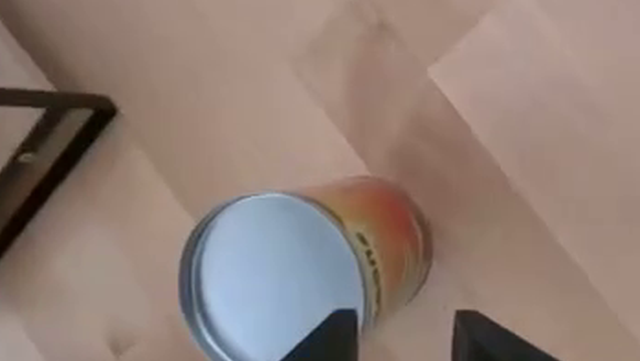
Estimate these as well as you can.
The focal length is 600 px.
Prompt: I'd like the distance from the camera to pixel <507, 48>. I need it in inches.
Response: Roughly 9.9 inches.

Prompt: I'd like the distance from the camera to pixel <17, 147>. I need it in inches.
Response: Roughly 11.7 inches.

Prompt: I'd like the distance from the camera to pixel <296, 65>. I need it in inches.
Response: Roughly 11.4 inches.

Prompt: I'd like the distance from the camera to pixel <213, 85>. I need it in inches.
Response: Roughly 12.1 inches.

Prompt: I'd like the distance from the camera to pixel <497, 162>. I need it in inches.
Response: Roughly 10.1 inches.

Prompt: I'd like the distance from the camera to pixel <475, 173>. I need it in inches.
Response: Roughly 10.2 inches.

